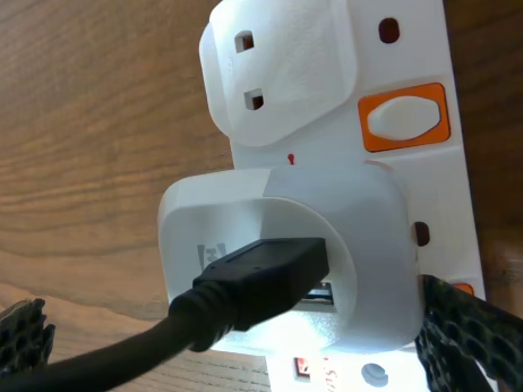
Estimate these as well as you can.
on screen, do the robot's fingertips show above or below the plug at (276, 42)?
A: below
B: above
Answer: A: below
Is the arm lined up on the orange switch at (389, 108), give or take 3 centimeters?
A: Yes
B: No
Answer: B: No
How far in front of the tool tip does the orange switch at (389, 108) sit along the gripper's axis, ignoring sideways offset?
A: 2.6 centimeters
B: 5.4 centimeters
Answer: A: 2.6 centimeters
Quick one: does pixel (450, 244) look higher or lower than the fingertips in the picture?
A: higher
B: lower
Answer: A: higher
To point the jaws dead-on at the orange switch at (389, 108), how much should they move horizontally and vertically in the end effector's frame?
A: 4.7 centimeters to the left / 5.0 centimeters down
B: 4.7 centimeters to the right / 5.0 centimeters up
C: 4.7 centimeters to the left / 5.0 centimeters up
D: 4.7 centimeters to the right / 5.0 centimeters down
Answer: B: 4.7 centimeters to the right / 5.0 centimeters up
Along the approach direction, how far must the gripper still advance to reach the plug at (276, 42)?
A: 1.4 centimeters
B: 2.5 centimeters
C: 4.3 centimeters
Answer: C: 4.3 centimeters
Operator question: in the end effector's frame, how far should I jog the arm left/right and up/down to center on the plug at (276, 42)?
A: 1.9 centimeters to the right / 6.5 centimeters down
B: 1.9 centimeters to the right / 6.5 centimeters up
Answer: B: 1.9 centimeters to the right / 6.5 centimeters up
